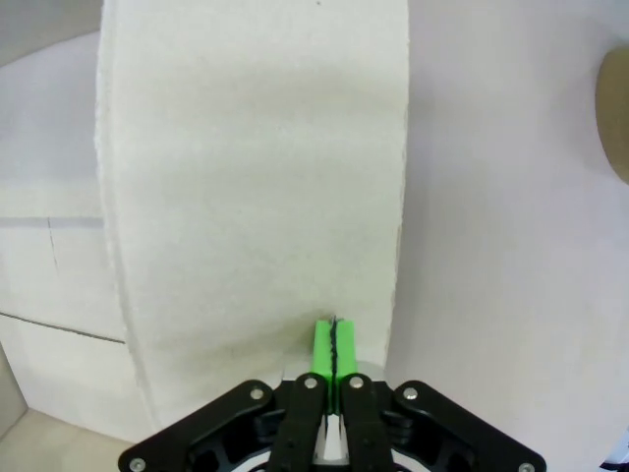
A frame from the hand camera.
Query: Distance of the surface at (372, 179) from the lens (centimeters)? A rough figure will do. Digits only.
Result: 13
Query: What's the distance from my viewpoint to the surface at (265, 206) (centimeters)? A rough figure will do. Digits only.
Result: 12
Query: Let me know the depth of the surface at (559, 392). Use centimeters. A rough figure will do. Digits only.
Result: 24
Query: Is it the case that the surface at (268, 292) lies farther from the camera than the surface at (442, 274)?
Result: no
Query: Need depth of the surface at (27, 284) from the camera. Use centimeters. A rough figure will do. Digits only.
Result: 22
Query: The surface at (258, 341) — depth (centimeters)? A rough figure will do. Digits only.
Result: 14
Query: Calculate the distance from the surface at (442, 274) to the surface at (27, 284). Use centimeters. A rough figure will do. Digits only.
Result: 32
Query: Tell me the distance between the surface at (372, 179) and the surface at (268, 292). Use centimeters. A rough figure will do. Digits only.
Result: 6
